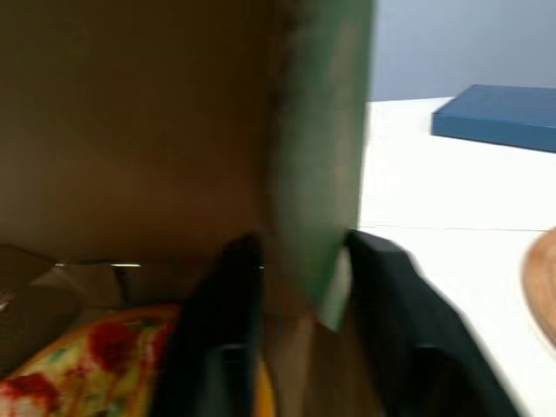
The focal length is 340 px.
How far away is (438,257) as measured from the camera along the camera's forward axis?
0.880 feet

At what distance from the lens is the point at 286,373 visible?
18.4 cm

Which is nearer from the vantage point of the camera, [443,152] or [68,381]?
[68,381]

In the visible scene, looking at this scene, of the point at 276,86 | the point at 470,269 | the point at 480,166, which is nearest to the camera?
the point at 276,86

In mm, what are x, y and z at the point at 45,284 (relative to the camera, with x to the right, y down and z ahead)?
(-150, 49, 219)

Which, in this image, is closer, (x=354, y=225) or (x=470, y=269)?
(x=354, y=225)

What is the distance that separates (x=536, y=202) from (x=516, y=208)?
0.023 meters

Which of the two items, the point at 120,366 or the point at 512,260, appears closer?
the point at 120,366

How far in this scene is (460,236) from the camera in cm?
28.5

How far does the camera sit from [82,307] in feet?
0.786

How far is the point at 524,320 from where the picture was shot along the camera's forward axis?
0.211 meters

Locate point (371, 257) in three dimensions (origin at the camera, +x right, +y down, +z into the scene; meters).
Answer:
(0.022, 0.011, 0.079)

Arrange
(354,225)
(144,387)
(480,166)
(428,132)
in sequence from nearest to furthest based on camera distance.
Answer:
(354,225) → (144,387) → (480,166) → (428,132)

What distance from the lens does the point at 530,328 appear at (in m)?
0.205

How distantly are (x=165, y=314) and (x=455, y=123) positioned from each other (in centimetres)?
42.7

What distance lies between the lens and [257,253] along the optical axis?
0.081m

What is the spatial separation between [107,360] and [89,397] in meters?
0.020

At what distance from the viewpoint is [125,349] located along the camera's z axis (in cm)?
20.2

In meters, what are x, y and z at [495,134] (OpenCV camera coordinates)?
(0.273, -0.094, 0.414)

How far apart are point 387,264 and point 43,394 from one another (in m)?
0.209

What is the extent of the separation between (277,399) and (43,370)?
0.139 m

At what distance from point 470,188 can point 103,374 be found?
1.166 ft

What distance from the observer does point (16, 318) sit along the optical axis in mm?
209
